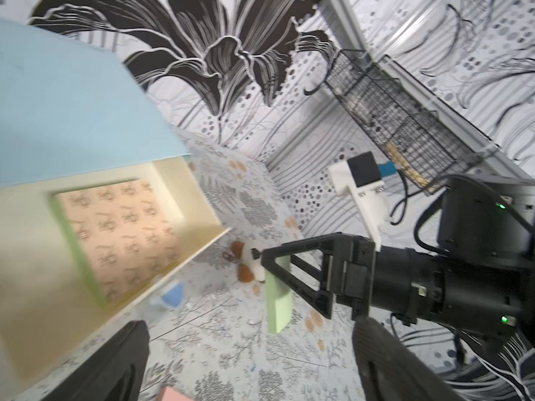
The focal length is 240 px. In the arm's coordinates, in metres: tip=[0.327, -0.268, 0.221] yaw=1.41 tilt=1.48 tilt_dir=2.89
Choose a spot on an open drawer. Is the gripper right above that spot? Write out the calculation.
Open drawer: pixel (10, 280)
Going straight down, the gripper lands at: (175, 373)
Gap right in the image: about -0.084 m
Gap up in the image: about 0.035 m
Image right, in the arm's axes = (cos(yaw), sin(yaw)) = (cos(1.41), sin(1.41)) = (0.160, 0.987)
Image up, in the arm's axes = (-sin(yaw), cos(yaw)) = (-0.987, 0.160)
Move = gap right * image right + gap up * image up = -0.084 * (0.160, 0.987) + 0.035 * (-0.987, 0.160) = (-0.048, -0.077) m
Target = tip + move = (0.327, -0.268) + (-0.048, -0.077) = (0.279, -0.345) m
Length of the move = sqrt((-0.048)^2 + (-0.077)^2) = 0.091 m
Lined up (within 0.02 m)? 0.091 >= 0.02, so no
